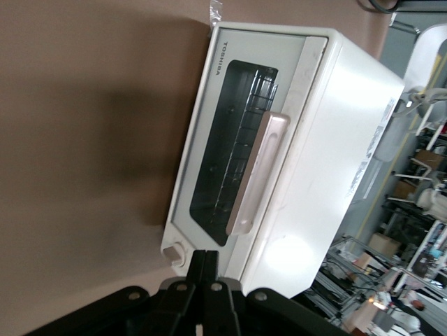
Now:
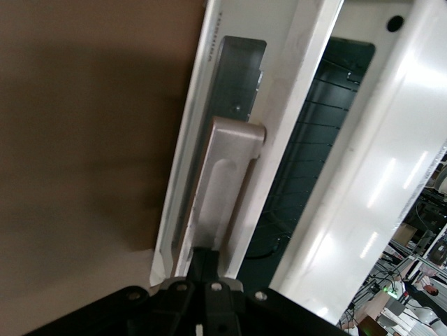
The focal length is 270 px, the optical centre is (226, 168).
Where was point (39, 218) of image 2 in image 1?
[84, 188]
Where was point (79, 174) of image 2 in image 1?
[115, 155]
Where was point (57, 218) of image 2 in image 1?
[96, 189]
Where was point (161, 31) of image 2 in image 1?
[179, 53]
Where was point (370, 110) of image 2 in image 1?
[311, 98]
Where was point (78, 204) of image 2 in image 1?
[112, 179]
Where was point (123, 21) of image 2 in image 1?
[155, 46]
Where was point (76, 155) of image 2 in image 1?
[115, 140]
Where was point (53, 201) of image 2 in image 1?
[95, 174]
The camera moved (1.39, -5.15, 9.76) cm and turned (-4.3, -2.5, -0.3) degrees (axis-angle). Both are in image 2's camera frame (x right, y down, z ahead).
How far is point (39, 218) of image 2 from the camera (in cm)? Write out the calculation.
Match in image 1: (84, 188)
Lens distortion: small
With the camera's turn undone = (84, 188) rotated by (4.3, 2.5, 0.3) degrees = (99, 167)
Disparity in x = 99 - 39 = 60 px
Pixels from centre = 99 - 226 = -127 px
Depth = (focal length * move right - pixels from centre * move ahead) / disparity = (270 * 1.39 - (-127) * 9.76) / 60 = (375.3 - (-1239.52)) / 60 = 1614.82 / 60 = 26.9 cm
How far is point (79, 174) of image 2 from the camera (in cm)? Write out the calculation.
Match in image 1: (115, 155)
Lens distortion: small
With the camera's turn undone = (115, 155) rotated by (4.3, 2.5, 0.3) degrees = (128, 134)
Disparity in x = 128 - 79 = 49 px
Pixels from centre = 128 - 226 = -98 px
Depth = (focal length * move right - pixels from centre * move ahead) / disparity = (270 * 1.39 - (-98) * 9.76) / 49 = (375.3 - (-956.48)) / 49 = 1331.78 / 49 = 27.2 cm
